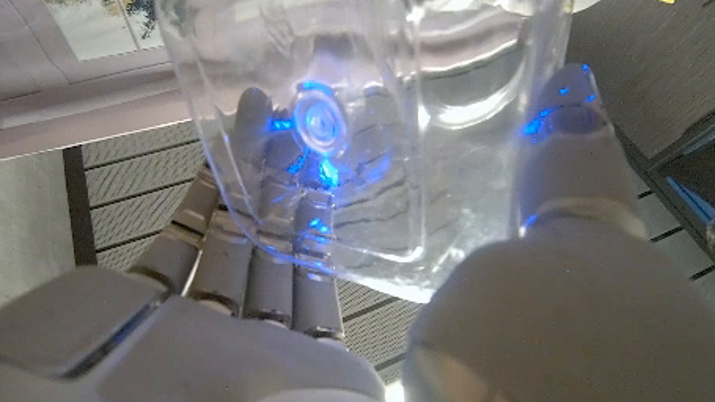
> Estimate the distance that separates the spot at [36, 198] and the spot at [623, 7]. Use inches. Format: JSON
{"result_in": 103.7}
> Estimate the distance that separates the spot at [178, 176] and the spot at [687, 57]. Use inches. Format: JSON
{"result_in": 88.0}
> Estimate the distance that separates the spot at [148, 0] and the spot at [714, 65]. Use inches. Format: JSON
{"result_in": 82.6}
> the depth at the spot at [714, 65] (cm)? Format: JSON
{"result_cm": 169.6}
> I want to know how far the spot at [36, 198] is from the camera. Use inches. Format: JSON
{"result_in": 43.0}
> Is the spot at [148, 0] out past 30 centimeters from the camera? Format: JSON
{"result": true}
